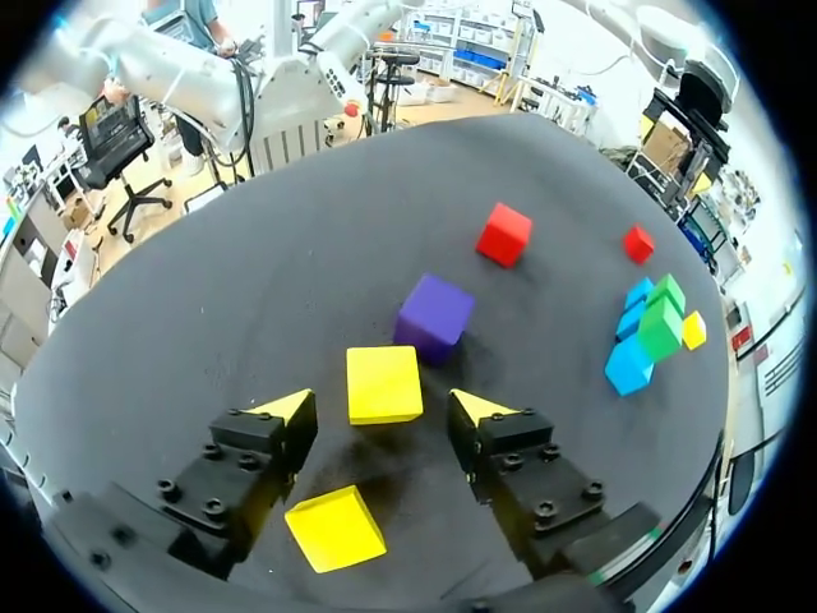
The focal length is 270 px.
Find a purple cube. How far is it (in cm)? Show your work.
Position in the image: (435, 316)
Edge pixels: (402, 304), (463, 335)
Size in the image = sqrt((463 - 402)^2 + (335 - 304)^2) = 68 px
Actual size ≈ 3.2 cm
Distance = focal length * actual size / size in the image = 270 * 3.2 / 68 = 12.7 cm
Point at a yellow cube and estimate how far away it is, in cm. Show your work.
Position in the image: (383, 381)
Edge pixels: (347, 387), (420, 382)
Size in the image = sqrt((420 - 347)^2 + (387 - 382)^2) = 73 px
Actual size ≈ 3.0 cm
Distance = focal length * actual size / size in the image = 270 * 3.0 / 73 = 11.1 cm
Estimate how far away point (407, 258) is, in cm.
18.5
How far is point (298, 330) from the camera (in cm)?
14.9
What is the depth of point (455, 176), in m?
0.250
